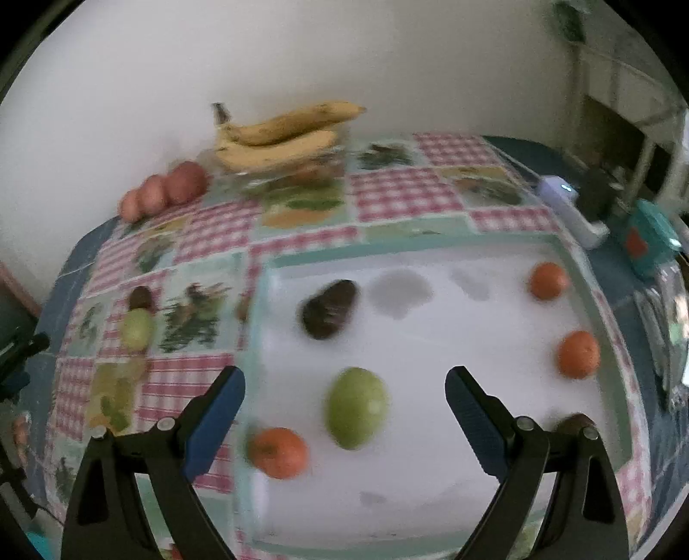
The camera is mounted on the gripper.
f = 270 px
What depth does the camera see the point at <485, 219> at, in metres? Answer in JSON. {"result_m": 0.25}
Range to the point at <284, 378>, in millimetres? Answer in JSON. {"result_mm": 196}
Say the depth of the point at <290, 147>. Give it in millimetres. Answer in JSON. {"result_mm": 295}
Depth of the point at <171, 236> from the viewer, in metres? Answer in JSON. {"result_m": 0.34}
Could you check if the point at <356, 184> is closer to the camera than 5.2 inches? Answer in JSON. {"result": false}
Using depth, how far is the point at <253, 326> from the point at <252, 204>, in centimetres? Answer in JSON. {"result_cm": 22}
